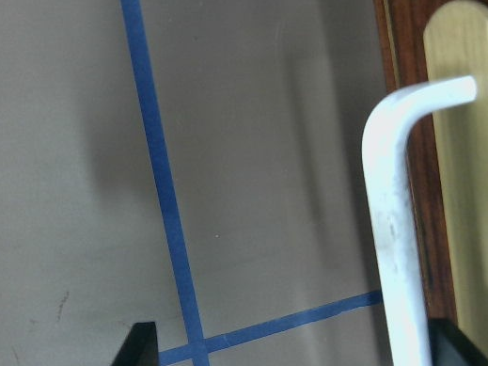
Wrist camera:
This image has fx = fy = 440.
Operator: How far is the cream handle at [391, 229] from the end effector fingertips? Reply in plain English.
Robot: Straight-line range from the fingertips to the cream handle at [391, 229]: 5.4 cm.
